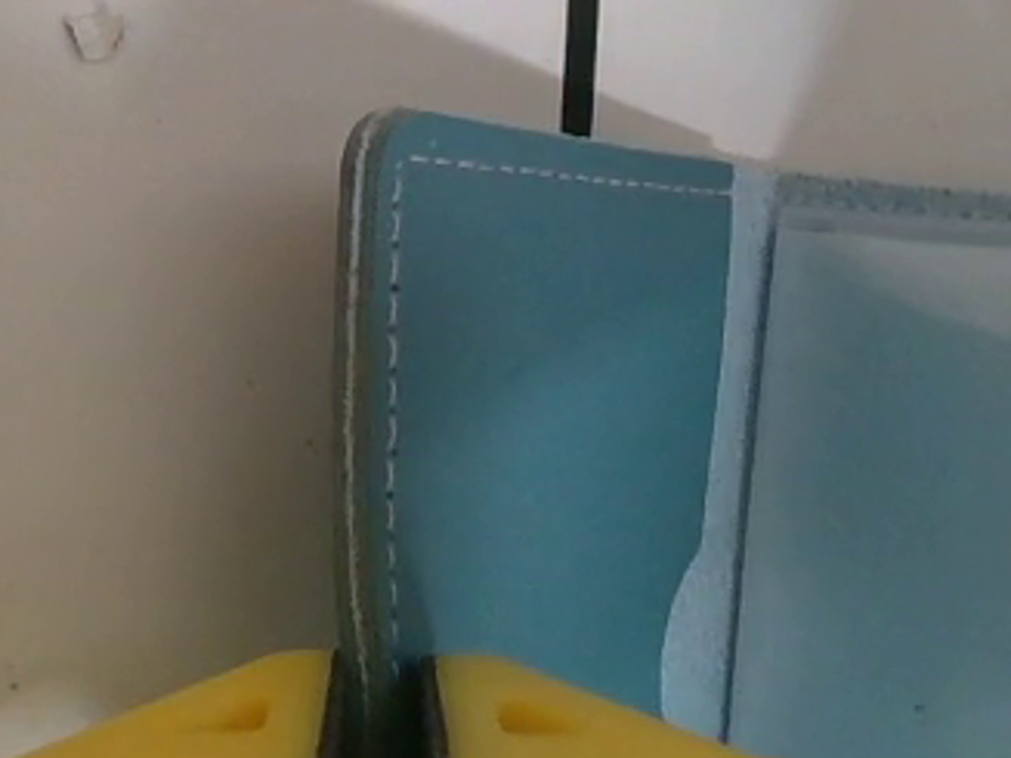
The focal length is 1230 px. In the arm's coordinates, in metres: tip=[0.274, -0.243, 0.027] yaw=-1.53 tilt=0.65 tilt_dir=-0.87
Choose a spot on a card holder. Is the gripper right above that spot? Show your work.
Card holder: pixel (527, 413)
Going straight down, the gripper lands at: (386, 712)
Error right in the picture ≈ 0.015 m
Error up in the picture ≈ 0.021 m
Picture right, in the arm's axes = (cos(yaw), sin(yaw)) = (cos(-1.53), sin(-1.53)) = (0.041, -0.999)
Picture up, in the arm's axes = (-sin(yaw), cos(yaw)) = (0.999, 0.041)
Move = error right · picture right + error up · picture up = 0.015 · (0.041, -0.999) + 0.021 · (0.999, 0.041) = (0.022, -0.014) m
Goal = tip + move = (0.274, -0.243) + (0.022, -0.014) = (0.296, -0.257) m
Length of the move = √(0.022² + (-0.014)²) = 0.026 m
Lined up (within 0.02 m)? 0.026 ≥ 0.02, so no
